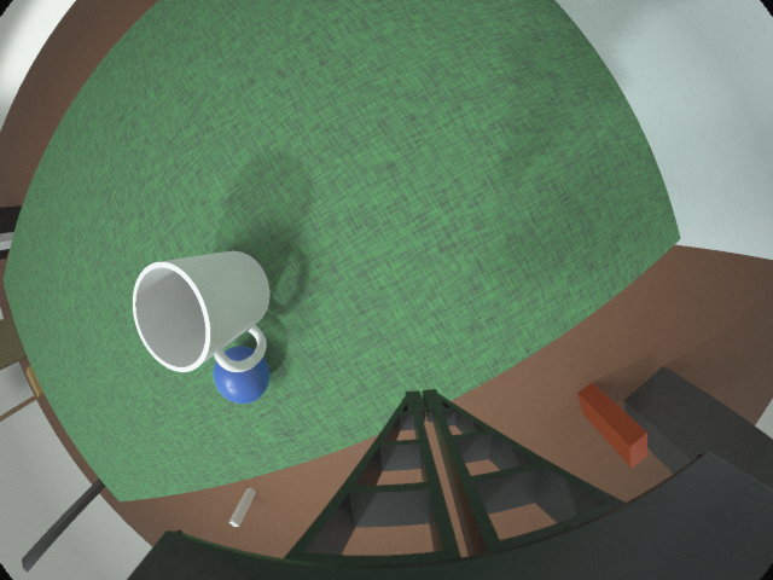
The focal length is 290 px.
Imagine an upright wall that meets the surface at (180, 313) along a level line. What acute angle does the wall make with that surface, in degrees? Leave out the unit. 1
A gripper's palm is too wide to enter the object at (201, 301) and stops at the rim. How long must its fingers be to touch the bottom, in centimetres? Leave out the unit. 11.4
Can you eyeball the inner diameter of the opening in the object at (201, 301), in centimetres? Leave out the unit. 8.6
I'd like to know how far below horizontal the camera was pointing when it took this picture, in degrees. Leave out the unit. 79
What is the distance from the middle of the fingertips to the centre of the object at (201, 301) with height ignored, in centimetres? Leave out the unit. 20.2
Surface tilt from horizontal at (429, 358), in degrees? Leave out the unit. 0
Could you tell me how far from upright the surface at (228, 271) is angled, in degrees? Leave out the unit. 1
